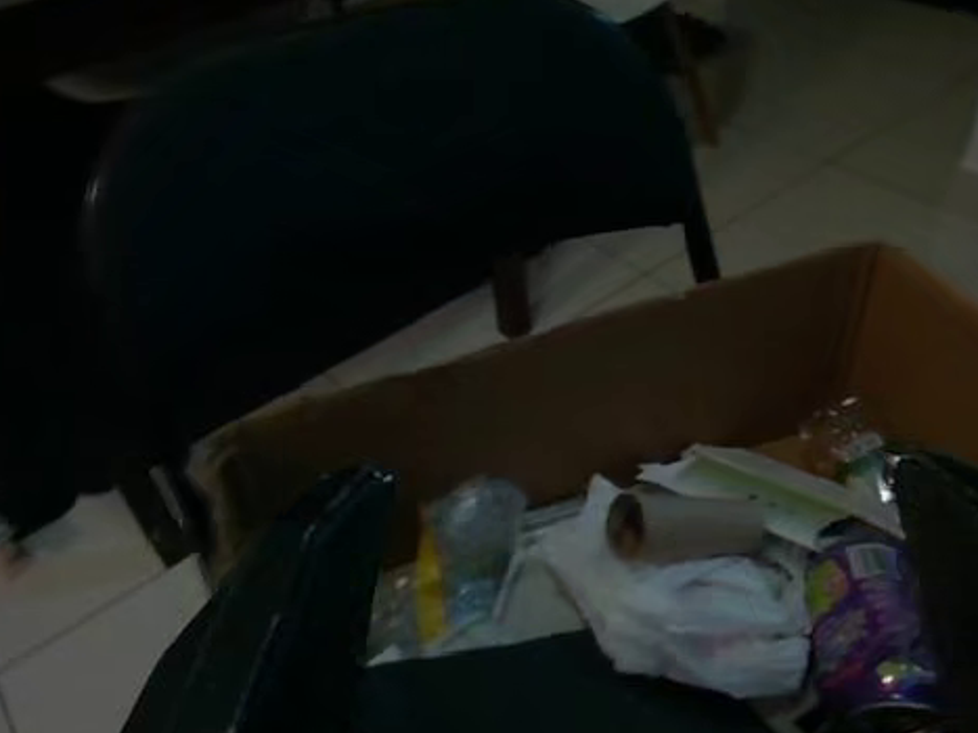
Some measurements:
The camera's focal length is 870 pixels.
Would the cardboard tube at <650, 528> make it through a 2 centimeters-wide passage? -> No.
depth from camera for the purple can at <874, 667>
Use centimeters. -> 47 centimeters.
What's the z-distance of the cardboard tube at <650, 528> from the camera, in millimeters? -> 495 millimeters.
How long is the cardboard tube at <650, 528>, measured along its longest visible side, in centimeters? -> 10 centimeters.
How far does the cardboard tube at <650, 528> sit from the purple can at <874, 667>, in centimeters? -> 14 centimeters.
